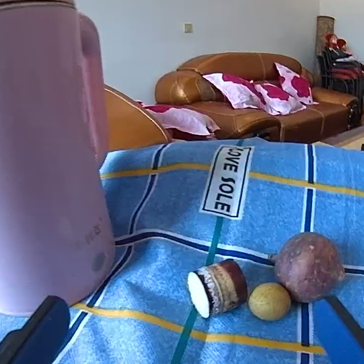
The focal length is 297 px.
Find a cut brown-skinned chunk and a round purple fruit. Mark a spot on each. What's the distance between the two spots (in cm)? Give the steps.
Cut brown-skinned chunk: pixel (218, 288), depth ≈ 18.0 cm
Round purple fruit: pixel (309, 267), depth ≈ 17.5 cm
Difference in the image plane ≈ 5.9 cm
Depth difference = 18.0 - 17.5 = 0.5 cm
Distance = √(difference in the image plane² + depth difference²) = √(5.9² + 0.5²) = 5.9 cm
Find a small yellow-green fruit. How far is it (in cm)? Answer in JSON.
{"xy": [269, 300], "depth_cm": 17.7}
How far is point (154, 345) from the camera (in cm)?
16.7
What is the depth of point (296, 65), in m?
2.96
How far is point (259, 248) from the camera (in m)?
0.24
